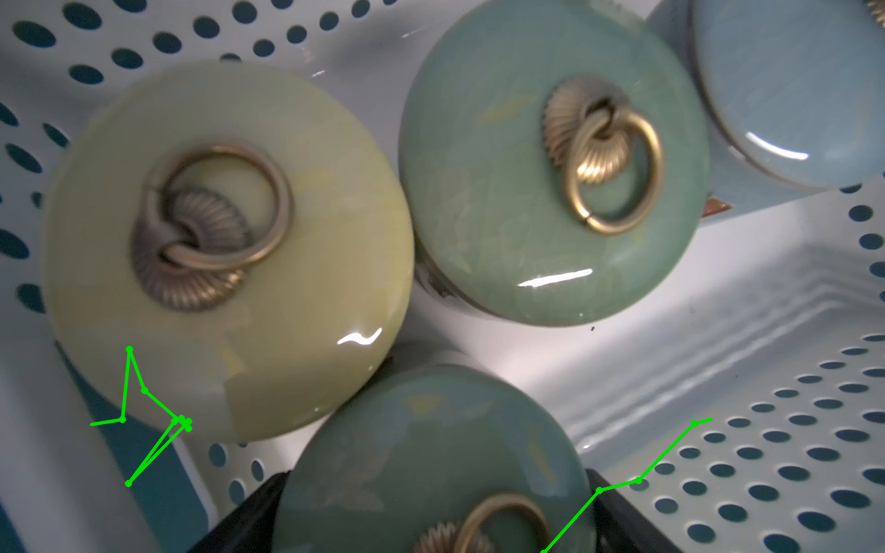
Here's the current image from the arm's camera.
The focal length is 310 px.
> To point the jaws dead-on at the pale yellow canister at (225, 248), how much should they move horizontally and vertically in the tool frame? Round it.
4 cm left and 7 cm up, then it's aligned.
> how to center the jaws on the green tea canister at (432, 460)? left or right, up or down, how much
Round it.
Shift it 0 cm left and 3 cm up.
